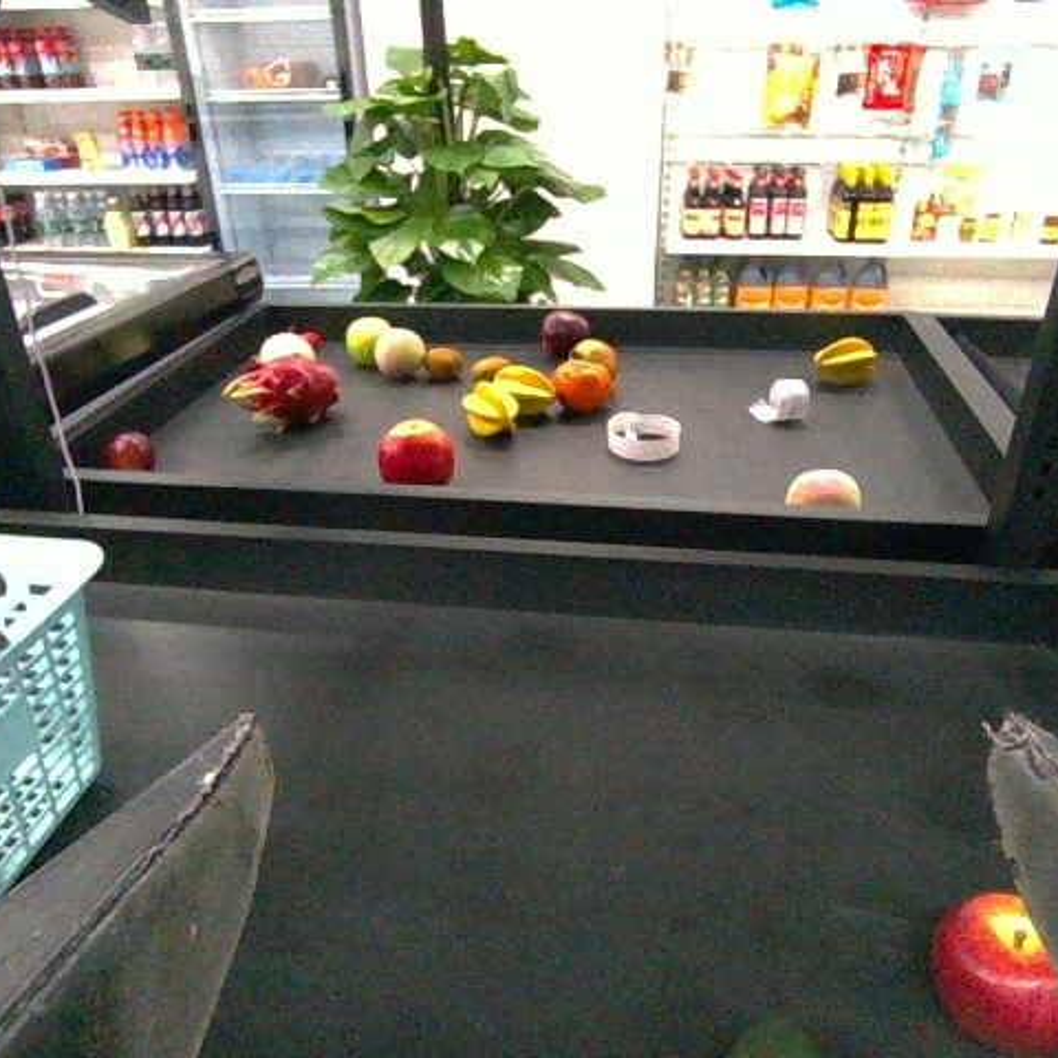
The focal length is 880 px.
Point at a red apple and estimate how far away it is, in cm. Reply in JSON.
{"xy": [417, 450], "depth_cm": 104.1}
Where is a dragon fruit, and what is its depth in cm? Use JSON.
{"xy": [289, 391], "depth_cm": 120.2}
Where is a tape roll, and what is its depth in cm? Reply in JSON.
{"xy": [638, 439], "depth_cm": 115.4}
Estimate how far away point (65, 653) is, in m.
0.570
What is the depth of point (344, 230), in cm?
220.6
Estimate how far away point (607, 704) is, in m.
0.738
